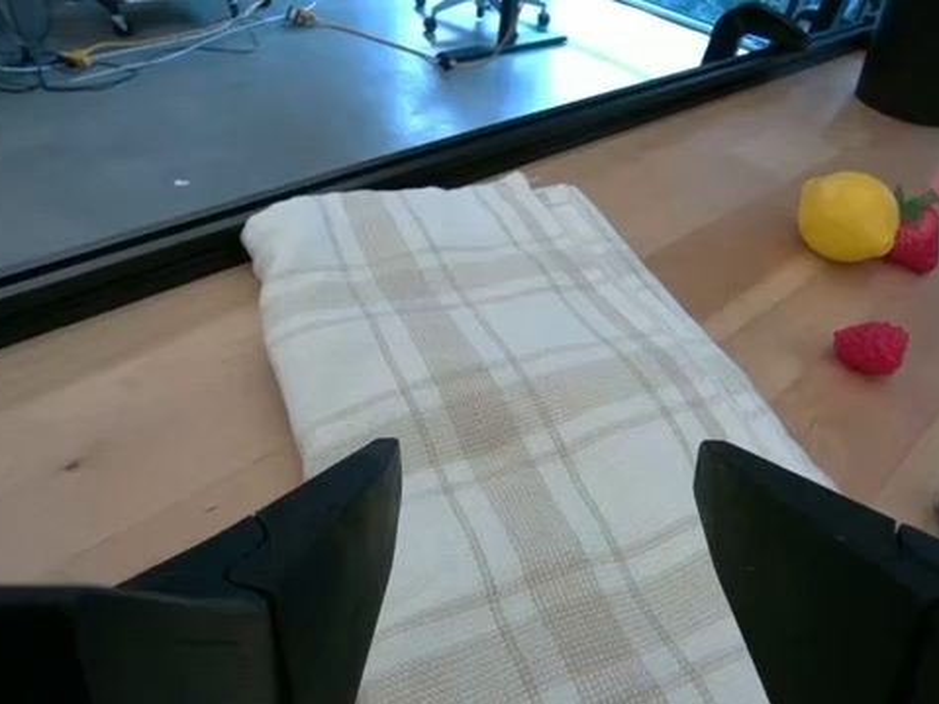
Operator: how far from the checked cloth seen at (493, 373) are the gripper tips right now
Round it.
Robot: Close to 0.12 metres.
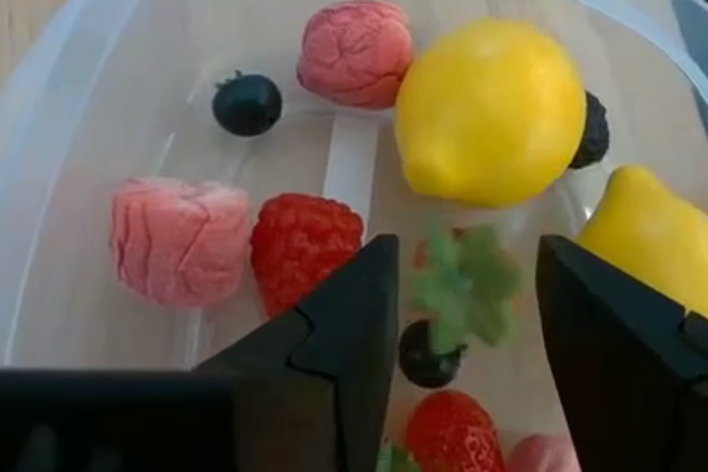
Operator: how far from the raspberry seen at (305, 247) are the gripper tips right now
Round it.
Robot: Close to 0.04 metres.
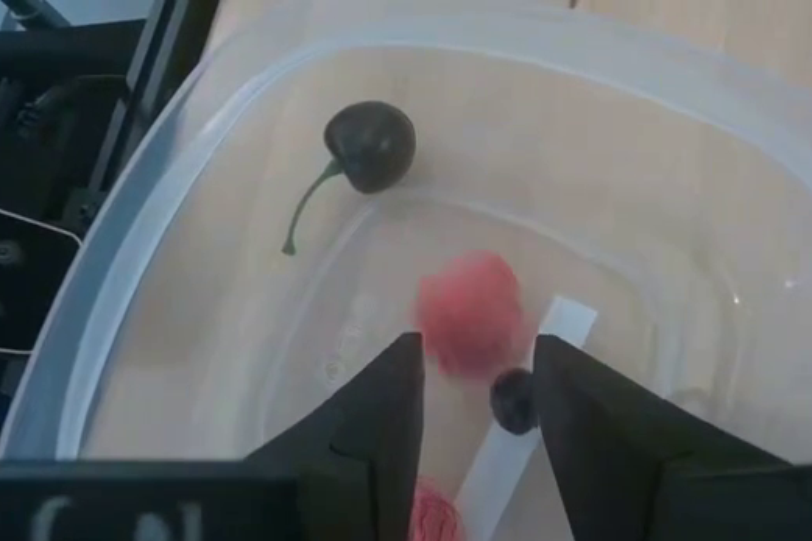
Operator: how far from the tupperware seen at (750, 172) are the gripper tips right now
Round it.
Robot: Close to 0.09 metres.
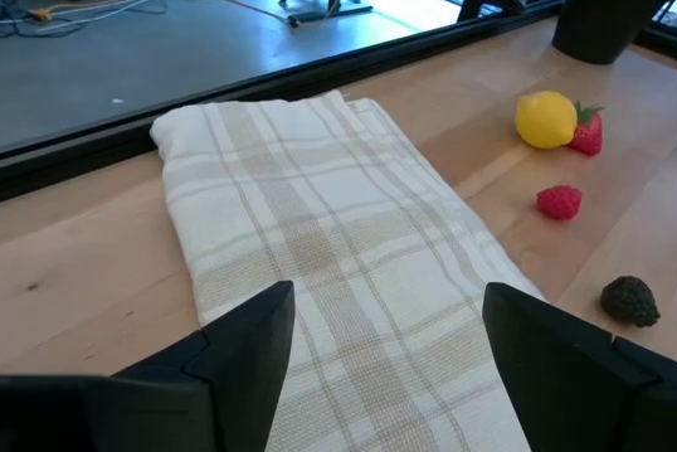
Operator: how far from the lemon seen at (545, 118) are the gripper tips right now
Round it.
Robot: Close to 0.29 metres.
